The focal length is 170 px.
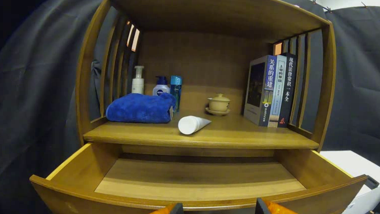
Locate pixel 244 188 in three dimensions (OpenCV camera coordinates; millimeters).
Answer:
(118, 206, 311)

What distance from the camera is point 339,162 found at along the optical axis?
0.454 metres

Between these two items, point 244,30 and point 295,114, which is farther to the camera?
point 244,30

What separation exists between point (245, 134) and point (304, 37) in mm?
413

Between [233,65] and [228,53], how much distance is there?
0.068m

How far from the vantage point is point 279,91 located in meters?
0.442

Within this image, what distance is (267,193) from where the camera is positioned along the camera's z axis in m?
0.289

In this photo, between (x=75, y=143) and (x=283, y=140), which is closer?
(x=283, y=140)

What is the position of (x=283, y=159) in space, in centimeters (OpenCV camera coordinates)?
(27.7, 17.0, 41.3)

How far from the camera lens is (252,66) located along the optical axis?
563 mm

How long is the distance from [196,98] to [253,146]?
380 millimetres

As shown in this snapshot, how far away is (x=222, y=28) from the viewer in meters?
0.561

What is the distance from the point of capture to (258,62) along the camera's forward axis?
0.511 m

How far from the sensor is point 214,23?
0.521 metres

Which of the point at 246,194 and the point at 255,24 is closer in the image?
the point at 246,194

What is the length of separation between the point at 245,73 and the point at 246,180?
0.479 meters

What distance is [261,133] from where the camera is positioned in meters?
0.381
